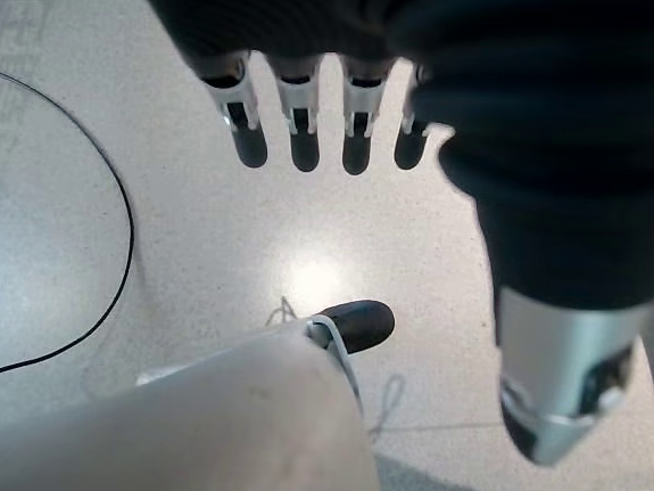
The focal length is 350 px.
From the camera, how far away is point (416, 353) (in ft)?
1.682

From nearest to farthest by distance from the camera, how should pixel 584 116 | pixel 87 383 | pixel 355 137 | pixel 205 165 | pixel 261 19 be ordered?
pixel 584 116 → pixel 261 19 → pixel 355 137 → pixel 87 383 → pixel 205 165

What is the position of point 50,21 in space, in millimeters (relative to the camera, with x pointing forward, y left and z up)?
(688, 497, 402)

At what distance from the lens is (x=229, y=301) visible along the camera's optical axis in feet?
1.710

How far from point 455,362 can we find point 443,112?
0.518 m

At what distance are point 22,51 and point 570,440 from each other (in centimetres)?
91.4

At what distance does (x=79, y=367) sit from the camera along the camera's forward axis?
1.586ft

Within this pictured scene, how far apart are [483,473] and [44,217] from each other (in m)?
0.748

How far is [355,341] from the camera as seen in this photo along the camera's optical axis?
19.21 inches

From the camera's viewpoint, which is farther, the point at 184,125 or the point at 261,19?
the point at 184,125

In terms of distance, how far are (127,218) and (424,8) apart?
595mm

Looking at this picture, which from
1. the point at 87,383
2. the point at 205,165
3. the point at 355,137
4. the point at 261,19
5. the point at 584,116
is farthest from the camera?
the point at 205,165

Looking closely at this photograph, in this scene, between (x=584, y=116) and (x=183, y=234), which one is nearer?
(x=584, y=116)

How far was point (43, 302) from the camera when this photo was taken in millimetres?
513

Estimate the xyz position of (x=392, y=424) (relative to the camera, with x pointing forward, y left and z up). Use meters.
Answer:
(0.480, -0.094, -0.255)

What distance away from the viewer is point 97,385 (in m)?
0.476

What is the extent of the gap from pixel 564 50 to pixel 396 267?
0.512m

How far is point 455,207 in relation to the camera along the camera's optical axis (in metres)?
0.593

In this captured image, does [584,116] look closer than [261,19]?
Yes

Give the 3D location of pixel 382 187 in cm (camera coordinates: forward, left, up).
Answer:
(60.0, -9.4, 9.6)

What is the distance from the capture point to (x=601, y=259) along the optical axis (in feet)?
0.193

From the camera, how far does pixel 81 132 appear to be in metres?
0.610

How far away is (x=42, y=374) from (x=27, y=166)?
32.5 centimetres
